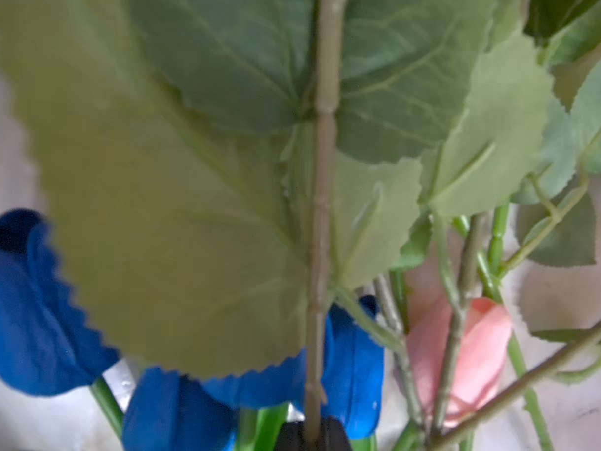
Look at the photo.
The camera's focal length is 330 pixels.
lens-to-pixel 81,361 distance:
8.4 cm.
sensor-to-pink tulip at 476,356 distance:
10.7 cm.
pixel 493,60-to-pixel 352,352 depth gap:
2.2 cm.
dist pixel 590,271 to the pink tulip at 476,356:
9.2 cm.
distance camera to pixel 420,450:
10.6 cm.
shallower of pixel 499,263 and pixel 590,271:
Pixel 499,263.
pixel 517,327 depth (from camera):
14.8 cm.
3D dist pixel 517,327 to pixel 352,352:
9.5 cm.
